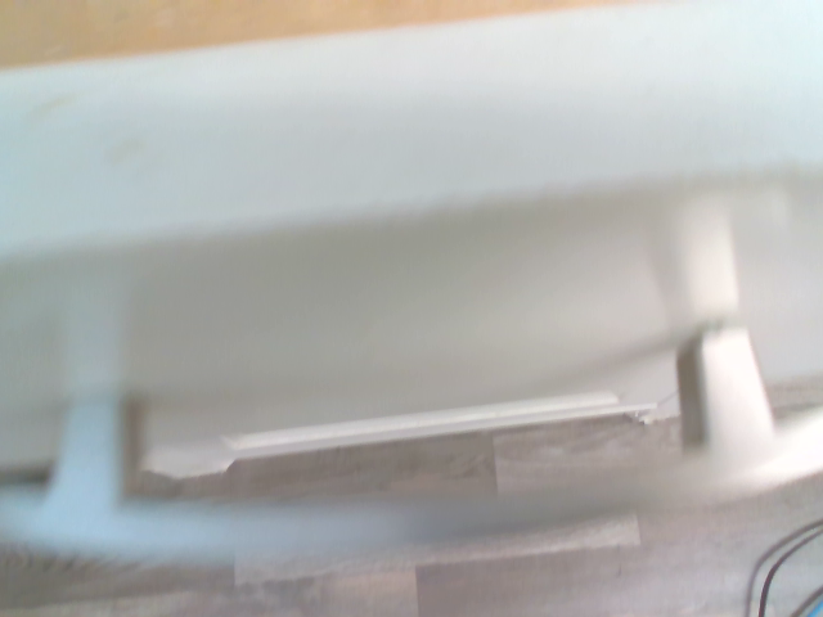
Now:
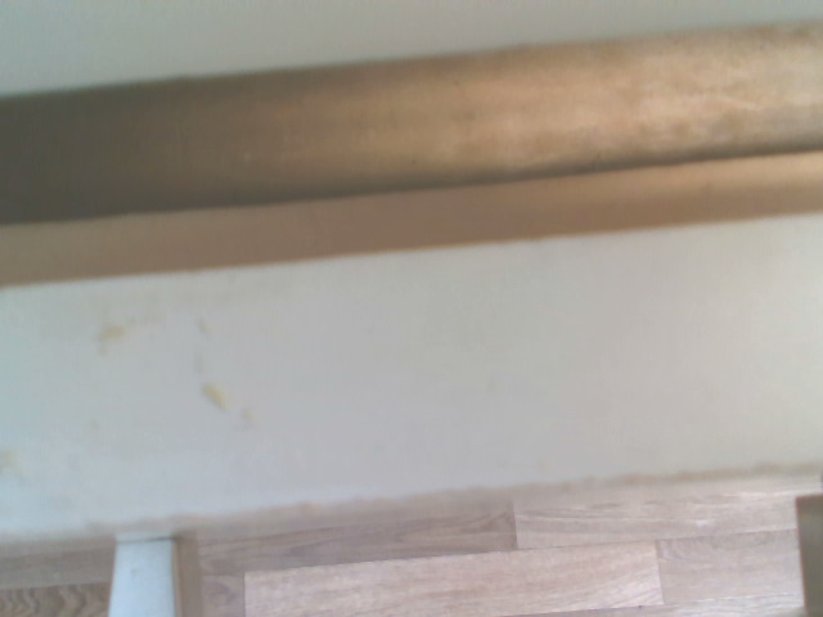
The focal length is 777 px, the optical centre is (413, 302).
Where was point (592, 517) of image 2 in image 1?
[570, 461]
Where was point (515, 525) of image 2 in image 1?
[495, 470]
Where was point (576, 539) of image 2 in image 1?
[555, 482]
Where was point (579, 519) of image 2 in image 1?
[557, 464]
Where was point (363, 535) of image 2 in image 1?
[348, 484]
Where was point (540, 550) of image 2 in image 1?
[520, 494]
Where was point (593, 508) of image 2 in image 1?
[571, 453]
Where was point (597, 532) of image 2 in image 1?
[575, 476]
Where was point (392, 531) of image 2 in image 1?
[377, 479]
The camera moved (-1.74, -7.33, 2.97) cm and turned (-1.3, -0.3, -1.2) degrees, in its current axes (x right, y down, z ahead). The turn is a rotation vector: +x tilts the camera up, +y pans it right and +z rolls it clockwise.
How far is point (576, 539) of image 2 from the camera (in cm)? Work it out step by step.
In image 1: (555, 482)
Lens distortion: small
Without the rotation = (555, 482) rotated by (1.3, 0.3, 1.2) degrees = (555, 467)
Shift in y = 467 - 539 = -72 px
Pixels from centre = 467 - 302 = 165 px
Depth = (focal length × move down - pixels from centre × move ahead) / shift = (777 × (-7.33) - 165 × 2.97) / (-72) = (-5695.41 - 490.05) / (-72) = -6185.46 / (-72) = 85.9 cm
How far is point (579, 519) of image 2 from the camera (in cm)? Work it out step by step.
In image 1: (557, 464)
Lens distortion: small
Without the rotation = (557, 464) rotated by (1.3, 0.3, 1.2) degrees = (557, 449)
Shift in y = 449 - 519 = -70 px
Pixels from centre = 449 - 302 = 147 px
Depth = (focal length × move down - pixels from centre × move ahead) / shift = (777 × (-7.33) - 147 × 2.97) / (-70) = (-5695.41 - 436.59) / (-70) = -6132 / (-70) = 87.6 cm
